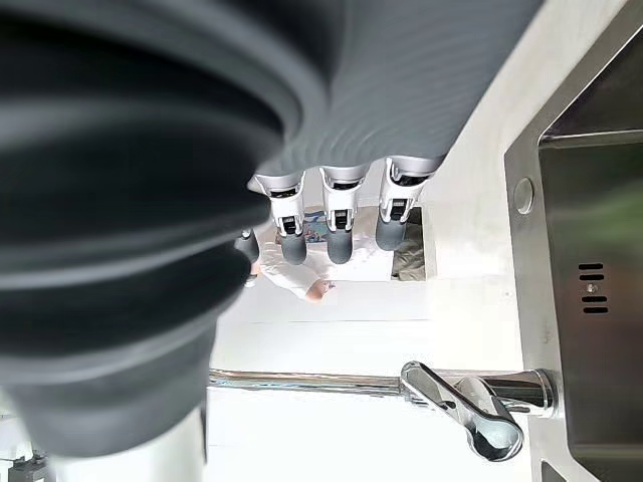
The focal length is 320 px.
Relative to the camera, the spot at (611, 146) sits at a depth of 10.4 in.
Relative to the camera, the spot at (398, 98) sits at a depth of 3.0 in.
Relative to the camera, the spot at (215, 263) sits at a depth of 2.7 in.
